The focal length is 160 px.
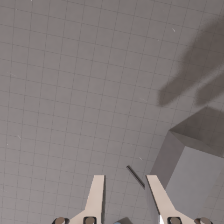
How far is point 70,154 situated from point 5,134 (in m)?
0.087

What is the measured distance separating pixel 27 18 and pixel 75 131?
0.139 meters

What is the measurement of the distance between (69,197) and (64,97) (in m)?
0.141

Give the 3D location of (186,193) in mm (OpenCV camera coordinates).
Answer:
(78, 86, 170)

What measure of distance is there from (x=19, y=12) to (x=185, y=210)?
0.922ft

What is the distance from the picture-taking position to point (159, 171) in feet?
0.636

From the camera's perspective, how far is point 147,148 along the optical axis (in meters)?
0.211

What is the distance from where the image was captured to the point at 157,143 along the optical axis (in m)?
0.210

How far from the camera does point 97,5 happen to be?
0.577 feet

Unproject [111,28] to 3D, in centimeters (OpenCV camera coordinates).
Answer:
(0.0, -9.4, 18.1)

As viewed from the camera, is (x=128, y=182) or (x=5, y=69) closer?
(x=5, y=69)

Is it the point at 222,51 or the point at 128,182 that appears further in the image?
the point at 128,182

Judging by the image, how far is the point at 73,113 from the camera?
0.201 m

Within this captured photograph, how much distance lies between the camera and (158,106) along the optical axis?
7.85 inches

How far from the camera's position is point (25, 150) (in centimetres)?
21.1

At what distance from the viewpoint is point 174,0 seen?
17.5 cm
